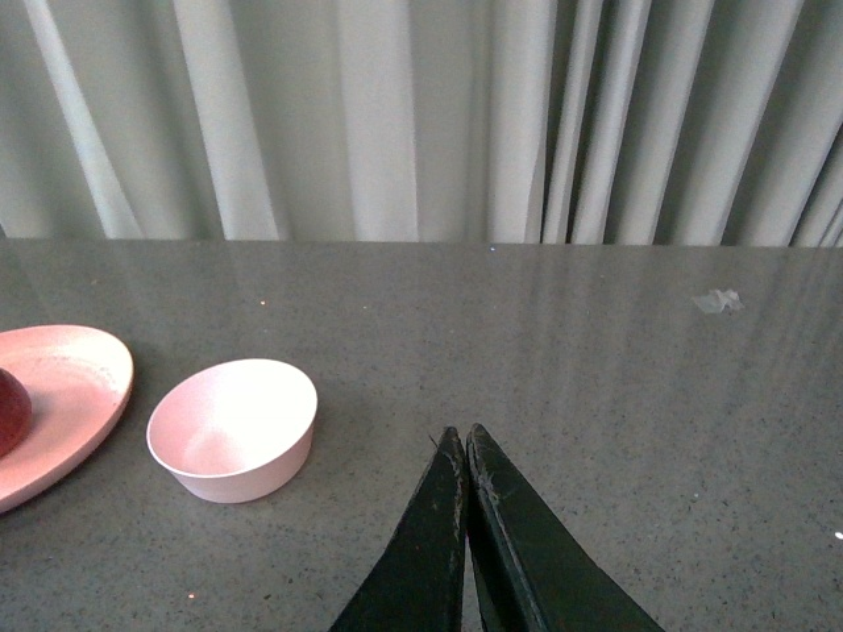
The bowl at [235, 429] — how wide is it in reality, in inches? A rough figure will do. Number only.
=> 5
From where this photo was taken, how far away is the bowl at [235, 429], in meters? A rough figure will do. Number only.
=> 0.42
